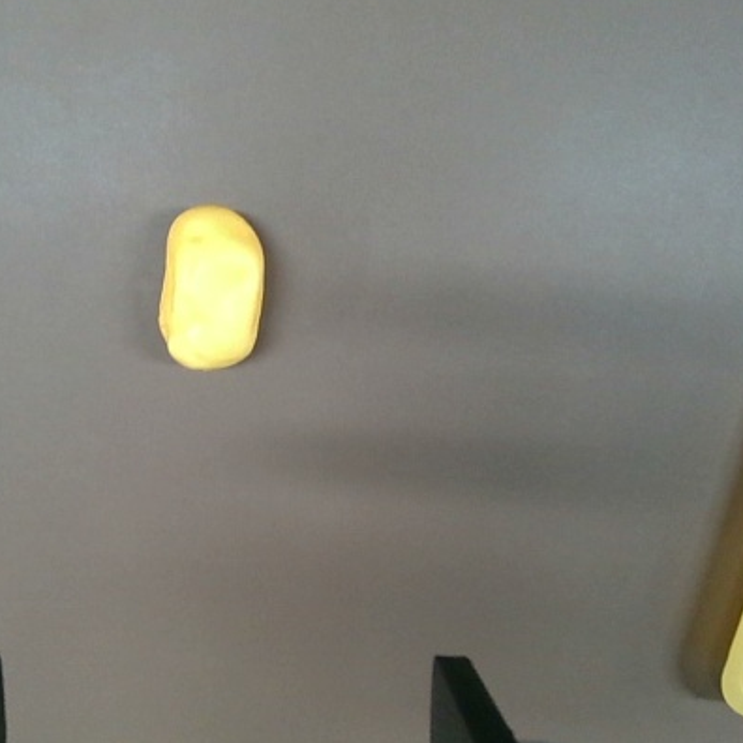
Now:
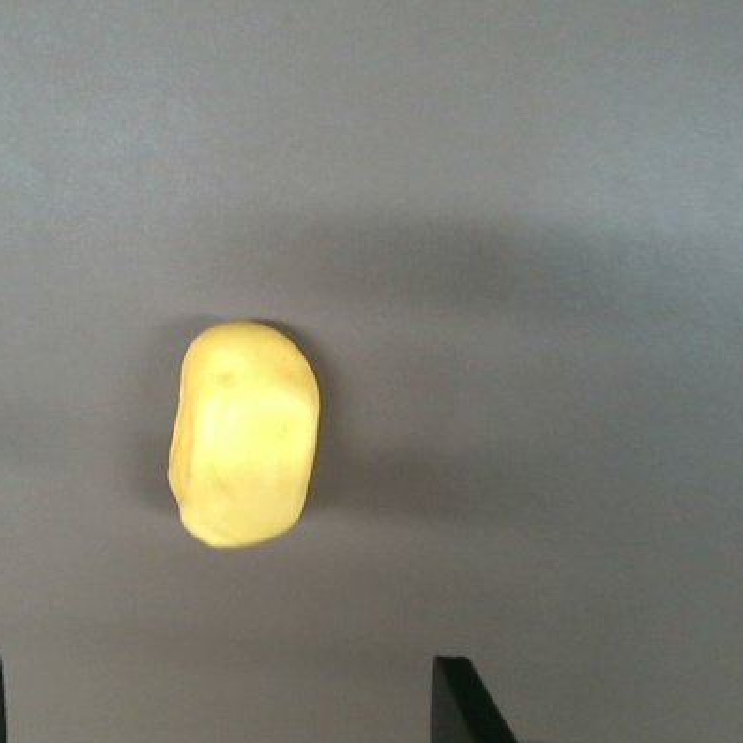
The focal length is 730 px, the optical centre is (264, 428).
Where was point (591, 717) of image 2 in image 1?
[483, 517]
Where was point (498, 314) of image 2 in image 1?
[391, 201]
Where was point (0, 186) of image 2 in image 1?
[35, 117]
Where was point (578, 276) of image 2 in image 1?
[446, 172]
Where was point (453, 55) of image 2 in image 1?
[348, 17]
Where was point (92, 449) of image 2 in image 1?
[103, 311]
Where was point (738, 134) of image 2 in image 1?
[548, 68]
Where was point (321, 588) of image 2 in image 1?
[274, 416]
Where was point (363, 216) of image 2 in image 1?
[291, 133]
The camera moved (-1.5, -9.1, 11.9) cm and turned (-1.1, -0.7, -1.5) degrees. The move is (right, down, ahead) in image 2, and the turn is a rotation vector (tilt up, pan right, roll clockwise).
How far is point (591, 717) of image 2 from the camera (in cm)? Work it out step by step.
In image 1: (483, 517)
Lens distortion: small
Without the rotation = (483, 517) rotated by (1.1, 0.7, 1.5) degrees = (490, 509)
Parallax in y = 509 - 717 = -208 px
Pixels from centre = 509 - 428 = 81 px
Depth = (focal length × move down - pixels from centre × move ahead) / parallax = (730 × (-9.1) - 81 × 11.9) / (-208) = (-6643 - 963.9) / (-208) = -7606.9 / (-208) = 36.6 cm
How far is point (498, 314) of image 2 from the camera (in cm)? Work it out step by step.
In image 1: (391, 201)
Lens distortion: small
Without the rotation = (391, 201) rotated by (1.1, 0.7, 1.5) degrees = (407, 189)
Parallax in y = 189 - 314 = -125 px
Pixels from centre = 189 - 428 = -239 px
Depth = (focal length × move down - pixels from centre × move ahead) / parallax = (730 × (-9.1) - (-239) × 11.9) / (-125) = (-6643 - (-2844.1)) / (-125) = -3798.9 / (-125) = 30.4 cm
